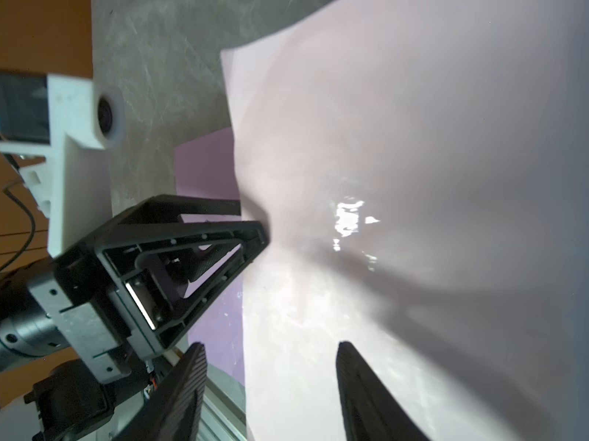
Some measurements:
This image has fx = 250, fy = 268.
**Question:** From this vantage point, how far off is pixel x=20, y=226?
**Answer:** It's roughly 0.444 m from the lens.

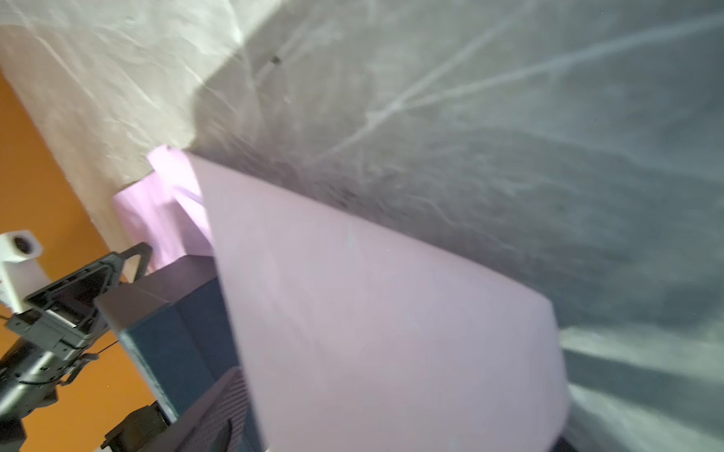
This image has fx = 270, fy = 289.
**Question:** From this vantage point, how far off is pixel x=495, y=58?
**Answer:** It's roughly 0.066 m from the lens.

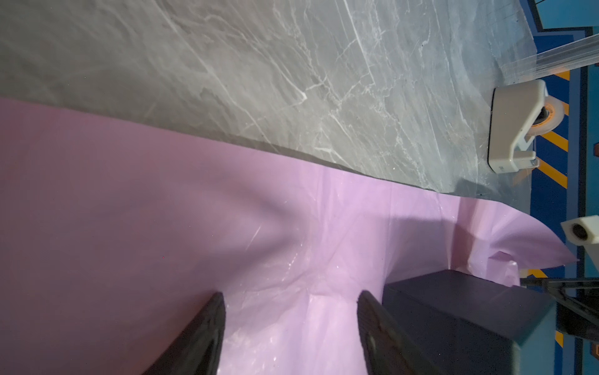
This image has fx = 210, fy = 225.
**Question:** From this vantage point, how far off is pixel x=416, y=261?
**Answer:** It's roughly 0.197 m from the lens.

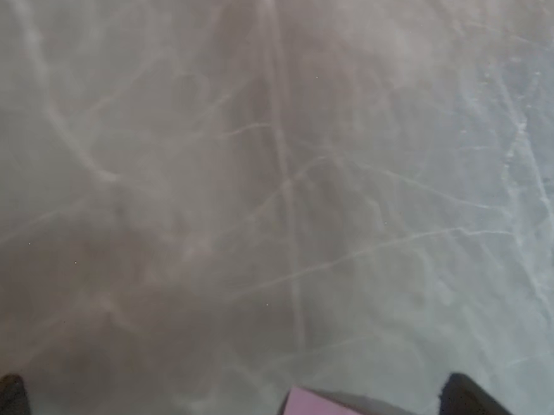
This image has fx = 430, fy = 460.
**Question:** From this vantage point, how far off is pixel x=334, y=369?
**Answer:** It's roughly 0.128 m from the lens.

